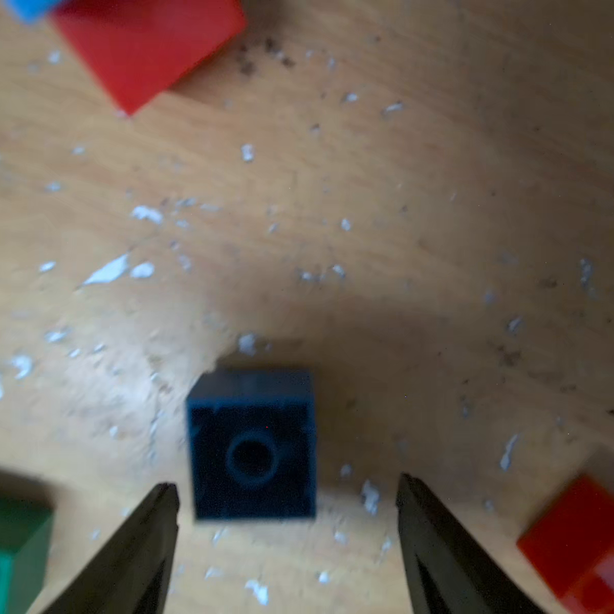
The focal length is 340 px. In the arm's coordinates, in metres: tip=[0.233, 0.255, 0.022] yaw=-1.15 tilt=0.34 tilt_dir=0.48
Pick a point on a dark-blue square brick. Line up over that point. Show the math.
Dark-blue square brick: at (253, 444)
Spot straight below the gripper: (281, 500)
Error right in the picture ≈ -0.009 m
Error up in the picture ≈ 0.015 m
Picture right, in the arm's axes = (cos(yaw), sin(yaw)) = (cos(-1.15), sin(-1.15)) = (0.408, -0.913)
Picture up, in the arm's axes = (-sin(yaw), cos(yaw)) = (0.913, 0.408)
Move = error right × picture right + error up × picture up = -0.009 × (0.408, -0.913) + 0.015 × (0.913, 0.408) = (0.010, 0.014) m
Goal = tip + move = (0.233, 0.255) + (0.010, 0.014) = (0.243, 0.269) m
Distance to move = √(0.010² + 0.014²) = 0.017 m
Lined up before moving (within 0.02 m)? 0.017 < 0.02, so yes
